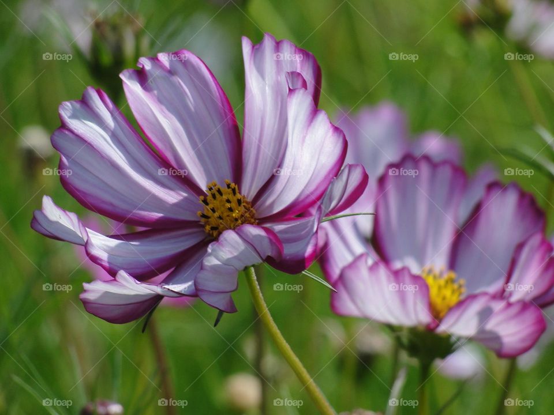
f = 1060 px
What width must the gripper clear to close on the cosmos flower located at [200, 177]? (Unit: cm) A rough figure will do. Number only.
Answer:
7
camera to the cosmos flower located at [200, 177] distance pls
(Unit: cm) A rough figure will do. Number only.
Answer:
27
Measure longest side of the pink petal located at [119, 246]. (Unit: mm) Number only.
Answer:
36
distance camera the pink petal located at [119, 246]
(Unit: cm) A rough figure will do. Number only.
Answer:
25
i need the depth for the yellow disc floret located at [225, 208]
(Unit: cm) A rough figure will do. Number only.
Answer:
26
